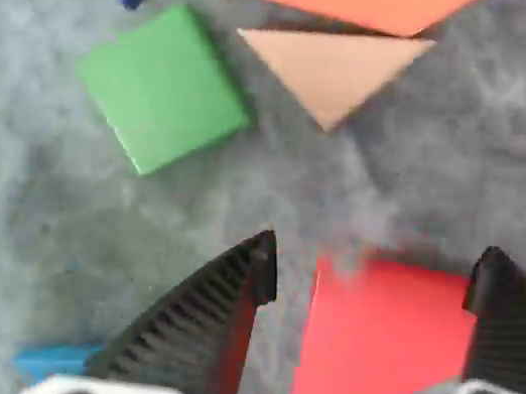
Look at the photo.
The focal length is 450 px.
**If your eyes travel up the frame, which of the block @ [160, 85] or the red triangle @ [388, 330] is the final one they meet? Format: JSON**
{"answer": "the block"}

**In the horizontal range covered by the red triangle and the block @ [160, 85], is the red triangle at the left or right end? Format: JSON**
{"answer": "right"}

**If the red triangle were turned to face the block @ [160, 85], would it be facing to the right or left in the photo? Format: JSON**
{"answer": "left"}

